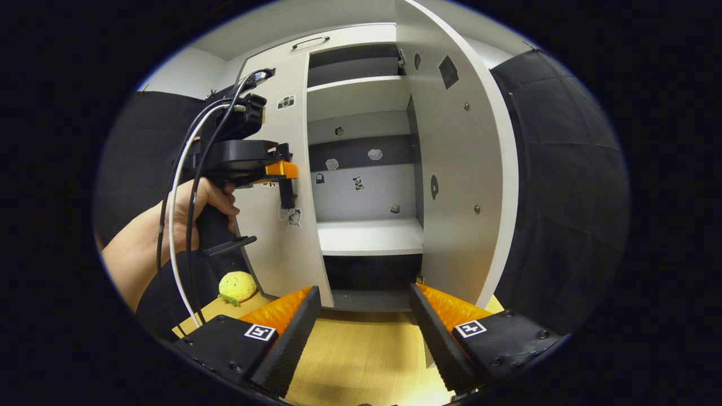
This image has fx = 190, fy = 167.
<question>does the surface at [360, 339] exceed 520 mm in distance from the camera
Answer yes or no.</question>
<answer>no</answer>
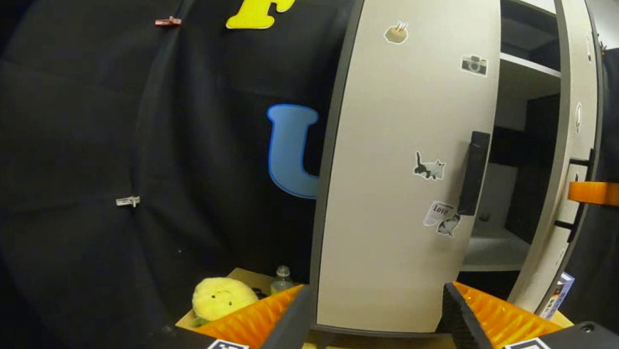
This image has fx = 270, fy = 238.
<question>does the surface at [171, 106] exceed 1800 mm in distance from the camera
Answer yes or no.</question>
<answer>no</answer>
